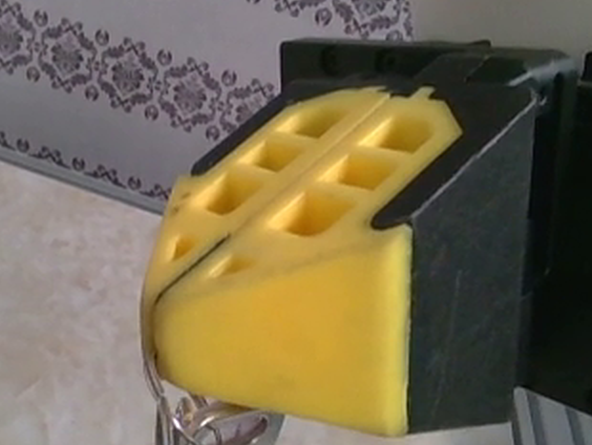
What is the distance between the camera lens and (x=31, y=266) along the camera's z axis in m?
0.530

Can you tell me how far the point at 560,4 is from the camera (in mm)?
155

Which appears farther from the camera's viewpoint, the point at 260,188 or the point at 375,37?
the point at 375,37

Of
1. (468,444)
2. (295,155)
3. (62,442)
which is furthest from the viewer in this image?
(468,444)

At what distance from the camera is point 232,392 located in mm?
115

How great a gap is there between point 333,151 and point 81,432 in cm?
35.5

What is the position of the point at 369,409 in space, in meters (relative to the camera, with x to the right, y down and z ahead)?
(0.011, 0.028, 0.116)

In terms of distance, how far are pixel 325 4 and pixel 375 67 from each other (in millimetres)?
474

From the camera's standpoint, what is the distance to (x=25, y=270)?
0.525 m

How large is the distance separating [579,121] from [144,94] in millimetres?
568

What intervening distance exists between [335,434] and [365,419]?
15.65 inches

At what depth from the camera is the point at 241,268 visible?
0.377ft

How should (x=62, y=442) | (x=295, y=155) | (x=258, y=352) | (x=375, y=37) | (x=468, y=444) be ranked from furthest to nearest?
(x=375, y=37) → (x=468, y=444) → (x=62, y=442) → (x=295, y=155) → (x=258, y=352)

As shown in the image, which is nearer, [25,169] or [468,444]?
[468,444]

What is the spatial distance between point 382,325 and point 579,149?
63 mm

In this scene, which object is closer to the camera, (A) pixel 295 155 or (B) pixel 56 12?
(A) pixel 295 155

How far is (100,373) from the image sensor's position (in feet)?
1.547

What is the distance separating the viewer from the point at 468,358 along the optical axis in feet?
0.422

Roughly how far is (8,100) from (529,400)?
521 millimetres

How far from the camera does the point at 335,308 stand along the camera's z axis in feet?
0.363

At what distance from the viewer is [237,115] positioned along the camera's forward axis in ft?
2.221

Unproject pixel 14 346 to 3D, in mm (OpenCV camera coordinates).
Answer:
(-181, 81, 464)

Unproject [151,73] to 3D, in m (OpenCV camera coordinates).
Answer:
(-0.129, -0.134, 0.665)
